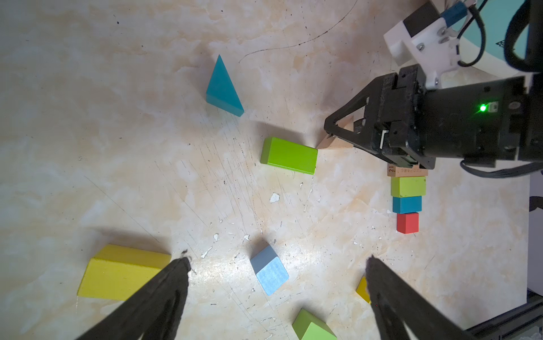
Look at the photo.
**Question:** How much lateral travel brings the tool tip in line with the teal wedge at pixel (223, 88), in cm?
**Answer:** 4.9 centimetres to the left

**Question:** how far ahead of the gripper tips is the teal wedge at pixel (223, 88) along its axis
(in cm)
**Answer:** About 13.7 centimetres

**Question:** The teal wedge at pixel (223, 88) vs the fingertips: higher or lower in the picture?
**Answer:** Higher

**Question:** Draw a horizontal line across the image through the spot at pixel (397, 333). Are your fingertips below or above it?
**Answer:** Above

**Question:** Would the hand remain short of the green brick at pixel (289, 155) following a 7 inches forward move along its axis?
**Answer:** No

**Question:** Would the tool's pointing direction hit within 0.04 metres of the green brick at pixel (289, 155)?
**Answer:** Yes

